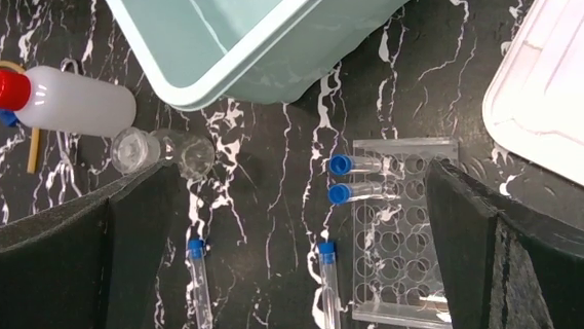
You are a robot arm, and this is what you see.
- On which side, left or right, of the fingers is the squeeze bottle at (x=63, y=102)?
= left
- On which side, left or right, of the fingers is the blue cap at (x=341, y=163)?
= right
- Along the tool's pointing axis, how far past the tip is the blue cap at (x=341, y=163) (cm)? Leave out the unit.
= 8.3
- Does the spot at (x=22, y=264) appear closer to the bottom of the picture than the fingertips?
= yes
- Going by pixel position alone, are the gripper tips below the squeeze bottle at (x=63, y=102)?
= yes
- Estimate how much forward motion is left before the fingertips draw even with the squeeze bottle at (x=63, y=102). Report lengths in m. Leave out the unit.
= 0.195
